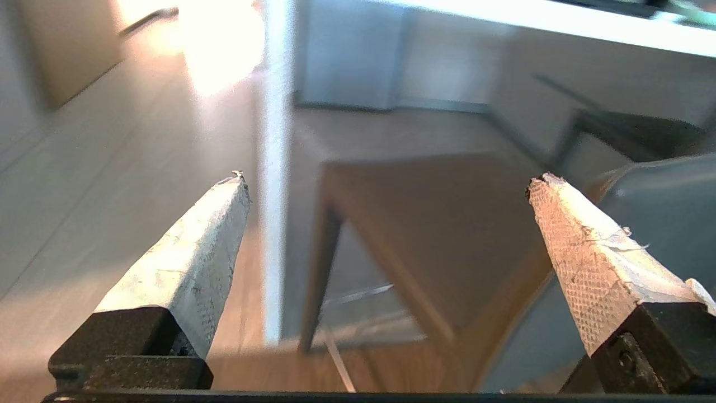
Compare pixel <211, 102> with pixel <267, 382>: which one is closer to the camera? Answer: pixel <267, 382>
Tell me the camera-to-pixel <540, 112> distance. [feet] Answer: 6.6 feet
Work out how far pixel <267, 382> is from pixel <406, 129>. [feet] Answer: 5.6 feet
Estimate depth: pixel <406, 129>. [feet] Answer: 7.3 feet
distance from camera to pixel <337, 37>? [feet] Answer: 6.7 feet
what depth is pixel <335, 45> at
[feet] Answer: 6.8 feet
